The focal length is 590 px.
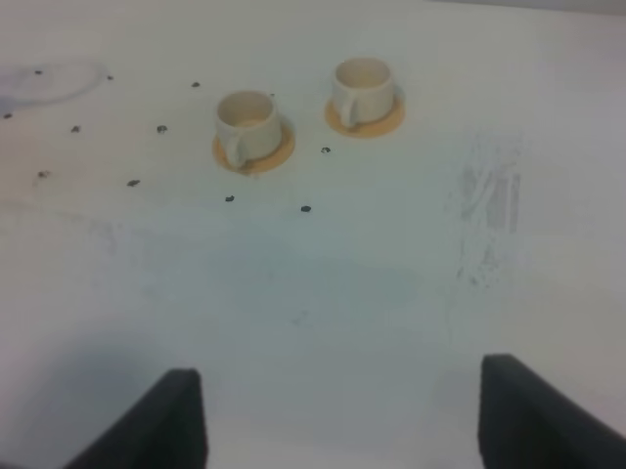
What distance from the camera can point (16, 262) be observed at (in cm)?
46.8

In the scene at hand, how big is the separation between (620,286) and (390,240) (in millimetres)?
161

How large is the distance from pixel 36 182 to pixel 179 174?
128mm

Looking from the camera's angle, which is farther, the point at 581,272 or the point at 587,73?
the point at 587,73

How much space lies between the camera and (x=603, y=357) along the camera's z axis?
375 mm

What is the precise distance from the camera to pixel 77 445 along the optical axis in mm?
367

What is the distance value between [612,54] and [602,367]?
581mm

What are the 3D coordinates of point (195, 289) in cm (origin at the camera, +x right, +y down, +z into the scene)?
(-8.6, 3.8, 43.8)

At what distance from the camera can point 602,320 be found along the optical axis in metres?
0.393

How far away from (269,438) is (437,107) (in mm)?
346

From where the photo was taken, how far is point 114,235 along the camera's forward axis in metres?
0.480

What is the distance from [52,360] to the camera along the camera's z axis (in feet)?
1.338

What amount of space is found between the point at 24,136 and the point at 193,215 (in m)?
0.212

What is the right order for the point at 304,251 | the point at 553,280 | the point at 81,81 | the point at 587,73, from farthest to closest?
the point at 81,81, the point at 587,73, the point at 304,251, the point at 553,280

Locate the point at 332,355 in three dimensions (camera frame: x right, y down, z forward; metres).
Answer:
(0.014, 0.078, 0.392)

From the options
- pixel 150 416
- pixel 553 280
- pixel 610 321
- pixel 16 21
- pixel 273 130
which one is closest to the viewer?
pixel 150 416

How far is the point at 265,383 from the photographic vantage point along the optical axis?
383 millimetres

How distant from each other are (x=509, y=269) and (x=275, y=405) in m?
0.193

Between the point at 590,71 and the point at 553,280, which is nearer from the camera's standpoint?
the point at 553,280

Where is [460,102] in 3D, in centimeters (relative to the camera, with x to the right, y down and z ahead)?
(14.2, -12.9, 56.2)

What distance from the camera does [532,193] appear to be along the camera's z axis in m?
0.474

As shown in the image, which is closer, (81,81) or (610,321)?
(610,321)

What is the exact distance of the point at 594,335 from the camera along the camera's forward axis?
0.387 m
